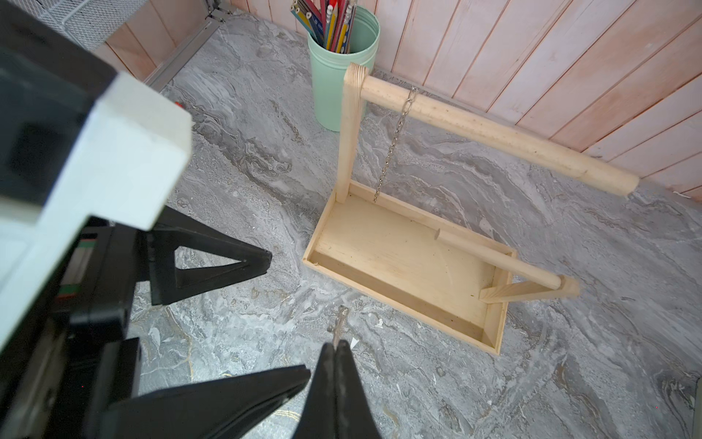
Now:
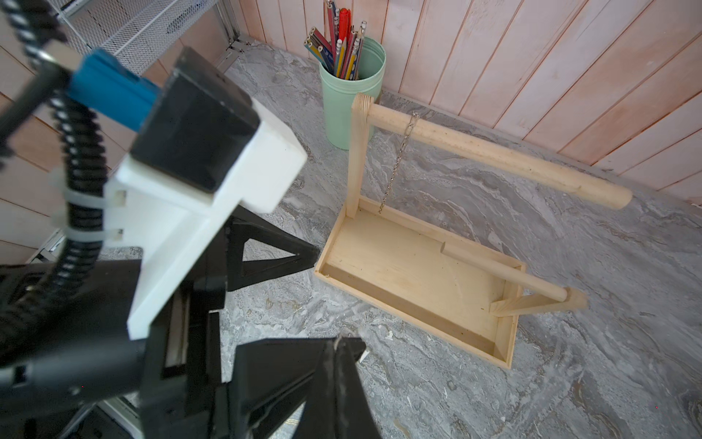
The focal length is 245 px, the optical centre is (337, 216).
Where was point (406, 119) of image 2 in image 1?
[404, 94]
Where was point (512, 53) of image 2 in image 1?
[511, 32]
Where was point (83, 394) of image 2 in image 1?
moved
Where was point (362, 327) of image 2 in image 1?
[351, 316]
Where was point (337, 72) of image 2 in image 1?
[327, 44]
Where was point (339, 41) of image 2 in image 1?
[330, 7]
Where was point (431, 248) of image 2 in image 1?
[423, 235]
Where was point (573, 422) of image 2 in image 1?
[556, 403]
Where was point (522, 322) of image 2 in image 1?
[511, 308]
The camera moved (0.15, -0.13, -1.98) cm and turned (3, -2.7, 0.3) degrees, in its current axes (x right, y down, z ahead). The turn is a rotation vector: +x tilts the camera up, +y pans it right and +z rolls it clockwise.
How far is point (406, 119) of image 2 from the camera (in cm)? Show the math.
Match in image 1: (404, 94)
Lens distortion: small, but non-square pixels can throw off triangulation
Depth ≈ 22.8 cm
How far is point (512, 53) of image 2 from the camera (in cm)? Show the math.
Match in image 1: (511, 32)
Lens distortion: small, but non-square pixels can throw off triangulation
Depth ≈ 42.8 cm
